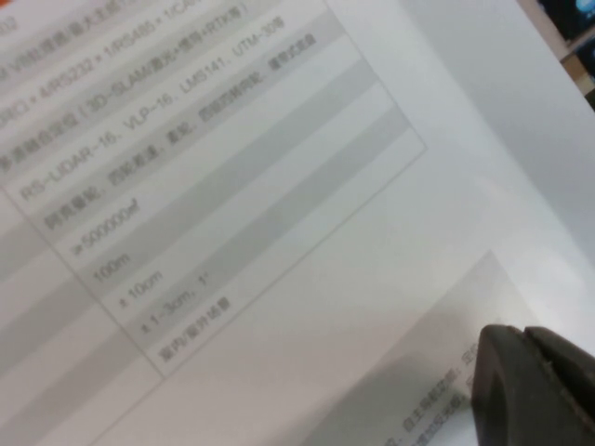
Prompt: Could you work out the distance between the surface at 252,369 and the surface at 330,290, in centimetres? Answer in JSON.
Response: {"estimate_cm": 2.5}

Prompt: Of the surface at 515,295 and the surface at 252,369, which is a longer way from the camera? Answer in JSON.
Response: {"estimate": "surface at 515,295"}

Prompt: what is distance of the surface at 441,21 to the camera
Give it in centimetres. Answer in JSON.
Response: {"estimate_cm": 14.7}

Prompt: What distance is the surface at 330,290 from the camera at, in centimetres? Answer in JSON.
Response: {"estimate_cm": 12.6}

